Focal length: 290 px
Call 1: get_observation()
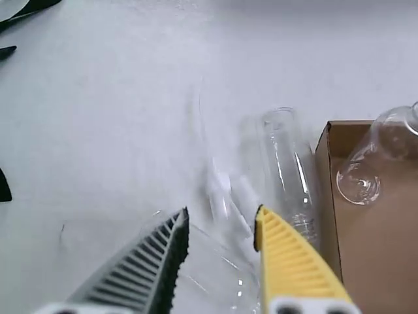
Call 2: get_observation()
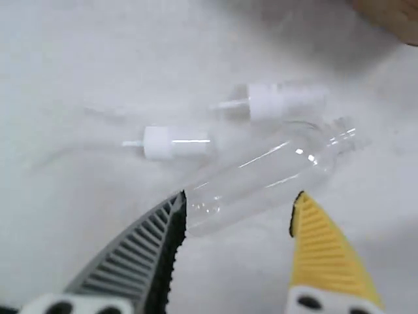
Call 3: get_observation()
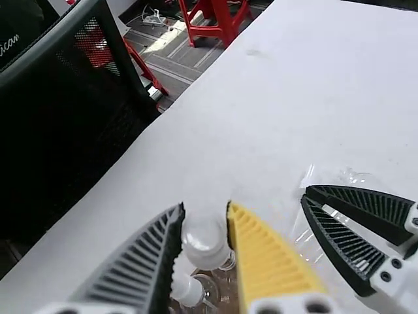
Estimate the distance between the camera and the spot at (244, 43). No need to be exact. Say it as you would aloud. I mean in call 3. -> sixty-five centimetres
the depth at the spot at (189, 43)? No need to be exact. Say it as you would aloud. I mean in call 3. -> two hundred eight centimetres
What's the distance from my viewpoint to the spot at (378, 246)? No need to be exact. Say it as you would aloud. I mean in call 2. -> twenty-one centimetres
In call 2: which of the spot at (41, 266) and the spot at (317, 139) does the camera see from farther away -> the spot at (41, 266)
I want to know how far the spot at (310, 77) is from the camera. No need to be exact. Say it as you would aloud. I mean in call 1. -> thirty-one centimetres
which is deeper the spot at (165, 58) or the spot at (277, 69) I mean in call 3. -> the spot at (165, 58)
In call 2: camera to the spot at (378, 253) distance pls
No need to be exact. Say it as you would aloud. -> twenty-one centimetres
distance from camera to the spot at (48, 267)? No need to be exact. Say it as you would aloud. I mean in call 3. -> forty-four centimetres
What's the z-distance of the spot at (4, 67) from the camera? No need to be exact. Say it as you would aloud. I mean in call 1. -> thirty-six centimetres
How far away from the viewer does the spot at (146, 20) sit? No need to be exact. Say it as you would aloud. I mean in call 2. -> eighteen centimetres
